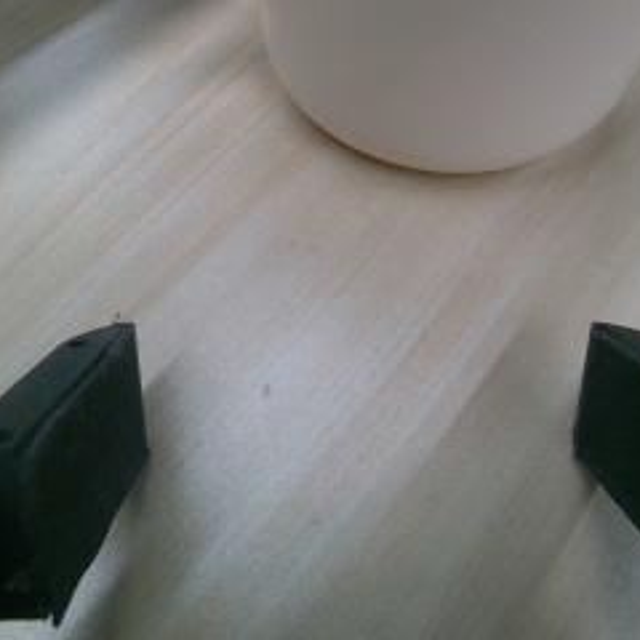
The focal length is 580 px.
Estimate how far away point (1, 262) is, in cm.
12.3
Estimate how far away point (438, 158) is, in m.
0.125
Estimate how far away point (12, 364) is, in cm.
11.3
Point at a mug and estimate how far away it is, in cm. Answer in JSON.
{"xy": [462, 73], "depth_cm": 10.6}
